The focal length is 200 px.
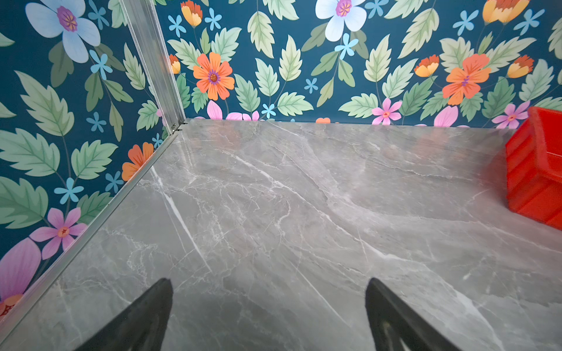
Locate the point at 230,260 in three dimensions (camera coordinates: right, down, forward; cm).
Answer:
(-4.5, 8.2, 20.2)

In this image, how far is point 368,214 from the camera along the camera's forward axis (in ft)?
0.79

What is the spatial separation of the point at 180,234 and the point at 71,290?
100 mm

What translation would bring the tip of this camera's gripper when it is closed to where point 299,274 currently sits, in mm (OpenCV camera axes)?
(24, 40, 94)

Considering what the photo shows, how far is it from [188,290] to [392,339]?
167mm

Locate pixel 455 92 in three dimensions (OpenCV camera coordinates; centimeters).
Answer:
(36.2, -15.5, 38.9)

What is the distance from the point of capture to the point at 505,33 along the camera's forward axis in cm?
33.2

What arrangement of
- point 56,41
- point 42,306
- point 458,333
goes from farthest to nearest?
point 56,41 > point 42,306 > point 458,333

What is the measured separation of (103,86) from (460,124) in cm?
67.7

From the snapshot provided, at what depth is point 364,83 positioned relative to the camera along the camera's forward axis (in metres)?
0.40

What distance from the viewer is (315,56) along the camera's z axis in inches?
14.92

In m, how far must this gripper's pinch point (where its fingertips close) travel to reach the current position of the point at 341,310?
0.11

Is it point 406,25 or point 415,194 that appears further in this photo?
point 406,25

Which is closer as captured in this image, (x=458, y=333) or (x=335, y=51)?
(x=458, y=333)

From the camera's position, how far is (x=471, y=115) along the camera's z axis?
1.348 feet

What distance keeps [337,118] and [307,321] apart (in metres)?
0.38

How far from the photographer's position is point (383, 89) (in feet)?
1.31

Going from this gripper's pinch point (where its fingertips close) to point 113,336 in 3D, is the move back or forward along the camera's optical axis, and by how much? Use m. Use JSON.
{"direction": "back", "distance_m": 0.035}

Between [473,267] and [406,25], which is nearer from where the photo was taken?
[473,267]

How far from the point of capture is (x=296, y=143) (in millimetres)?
364

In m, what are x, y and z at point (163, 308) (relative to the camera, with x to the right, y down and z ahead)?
(-0.048, 0.054, 0.084)

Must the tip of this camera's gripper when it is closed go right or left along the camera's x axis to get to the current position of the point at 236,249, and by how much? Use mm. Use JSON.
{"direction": "left", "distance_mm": 41}

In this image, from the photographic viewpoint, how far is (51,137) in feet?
0.80

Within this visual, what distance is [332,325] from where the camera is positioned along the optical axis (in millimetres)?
159

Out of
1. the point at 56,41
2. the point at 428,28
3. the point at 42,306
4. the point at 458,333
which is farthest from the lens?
the point at 428,28

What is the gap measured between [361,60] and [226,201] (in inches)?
13.87

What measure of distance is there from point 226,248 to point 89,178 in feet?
0.79
